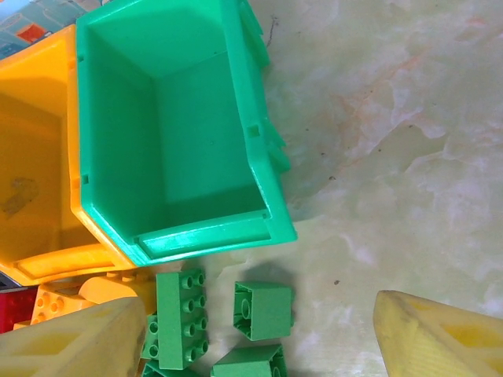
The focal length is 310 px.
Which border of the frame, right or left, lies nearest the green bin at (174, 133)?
left
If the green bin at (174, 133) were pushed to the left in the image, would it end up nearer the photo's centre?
no
